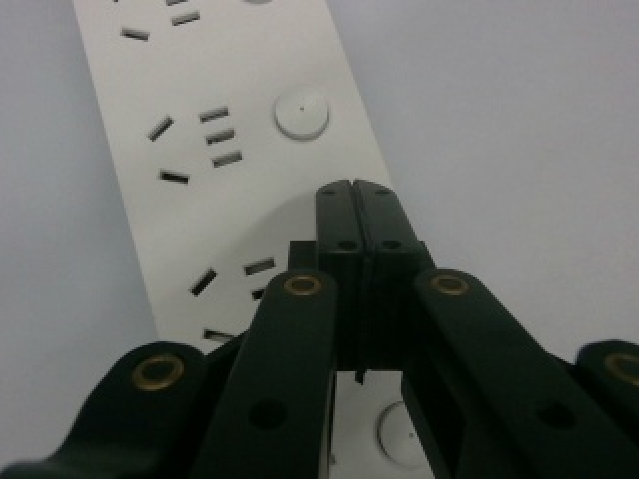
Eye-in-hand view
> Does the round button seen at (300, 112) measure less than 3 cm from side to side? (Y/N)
Y.
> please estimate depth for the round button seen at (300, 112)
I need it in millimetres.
117
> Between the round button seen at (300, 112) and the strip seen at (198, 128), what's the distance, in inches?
1.1
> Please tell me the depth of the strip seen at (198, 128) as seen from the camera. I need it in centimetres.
11.7
